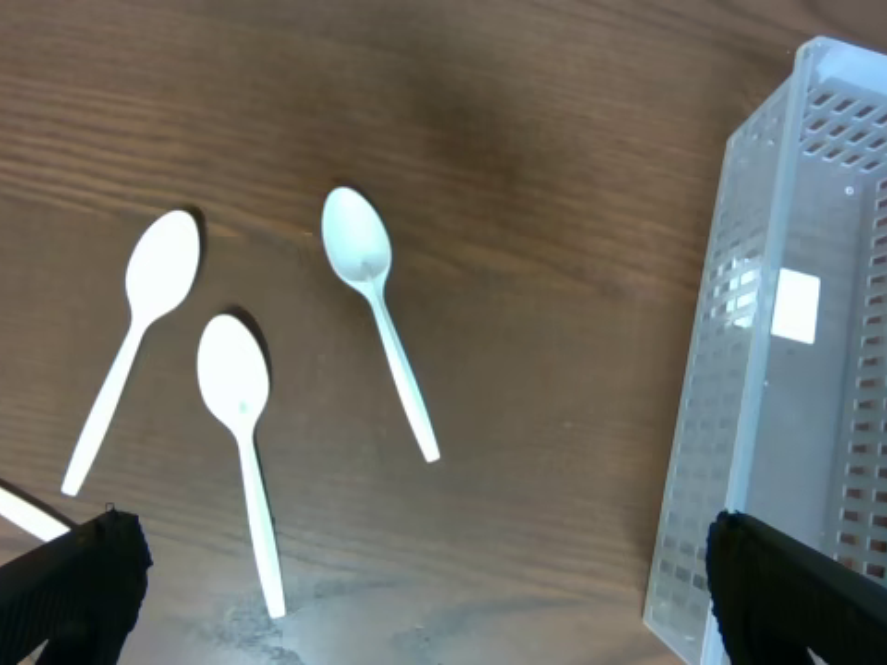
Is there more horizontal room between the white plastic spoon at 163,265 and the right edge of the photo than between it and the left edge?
Yes
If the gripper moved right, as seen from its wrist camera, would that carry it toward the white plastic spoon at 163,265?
No
